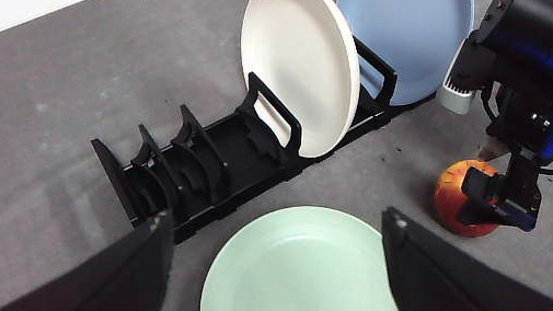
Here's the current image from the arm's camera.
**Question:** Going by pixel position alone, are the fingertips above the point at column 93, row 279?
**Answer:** yes

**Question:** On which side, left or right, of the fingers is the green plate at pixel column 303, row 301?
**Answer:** right

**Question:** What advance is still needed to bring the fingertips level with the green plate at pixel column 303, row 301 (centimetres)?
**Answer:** 27.7

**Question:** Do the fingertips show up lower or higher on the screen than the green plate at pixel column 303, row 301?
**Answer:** higher

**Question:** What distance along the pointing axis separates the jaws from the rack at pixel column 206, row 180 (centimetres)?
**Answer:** 38.4

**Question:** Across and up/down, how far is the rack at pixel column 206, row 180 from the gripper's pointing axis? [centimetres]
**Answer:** 8.1 left and 17.9 down

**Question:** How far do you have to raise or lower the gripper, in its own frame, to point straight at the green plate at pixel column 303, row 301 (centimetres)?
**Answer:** 25.7 down

